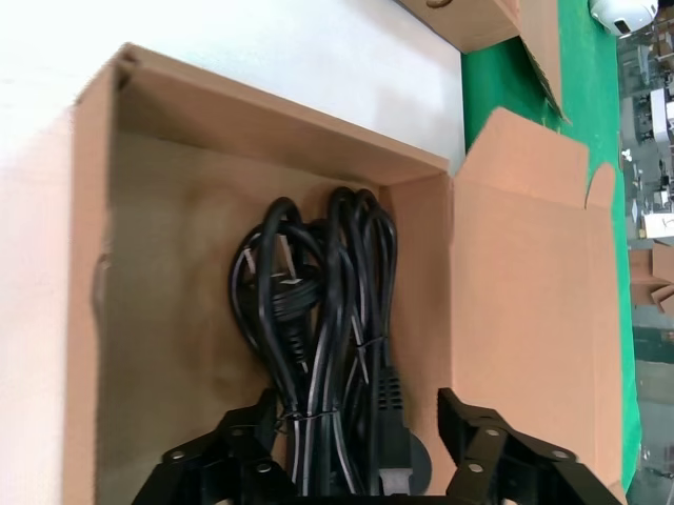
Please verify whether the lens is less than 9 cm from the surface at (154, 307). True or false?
False

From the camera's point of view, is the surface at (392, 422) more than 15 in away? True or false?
False

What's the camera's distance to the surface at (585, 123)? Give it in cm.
Approx. 60.5 cm

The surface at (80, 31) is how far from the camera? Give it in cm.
Approx. 15.3 cm

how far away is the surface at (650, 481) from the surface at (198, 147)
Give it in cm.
Approx. 489.4 cm

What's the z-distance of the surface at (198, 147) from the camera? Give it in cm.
Approx. 18.0 cm

